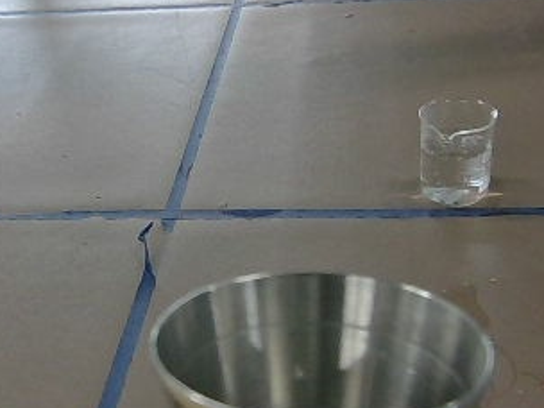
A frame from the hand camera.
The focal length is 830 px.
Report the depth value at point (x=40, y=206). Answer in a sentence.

That's 595 mm.

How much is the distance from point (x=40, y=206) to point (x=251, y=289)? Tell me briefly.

387 mm or so.

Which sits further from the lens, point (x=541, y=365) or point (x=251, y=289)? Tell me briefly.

Point (x=541, y=365).

